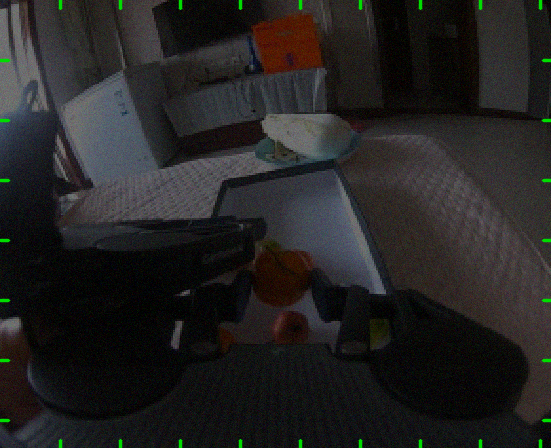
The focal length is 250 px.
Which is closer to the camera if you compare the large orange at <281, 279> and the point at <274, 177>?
the large orange at <281, 279>
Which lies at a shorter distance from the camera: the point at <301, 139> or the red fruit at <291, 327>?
the red fruit at <291, 327>
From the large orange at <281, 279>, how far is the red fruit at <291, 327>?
8.1 centimeters
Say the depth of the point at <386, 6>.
216.9 centimeters
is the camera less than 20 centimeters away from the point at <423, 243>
no
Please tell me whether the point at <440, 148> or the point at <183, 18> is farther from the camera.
the point at <183, 18>
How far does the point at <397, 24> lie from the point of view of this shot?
229.6 centimeters
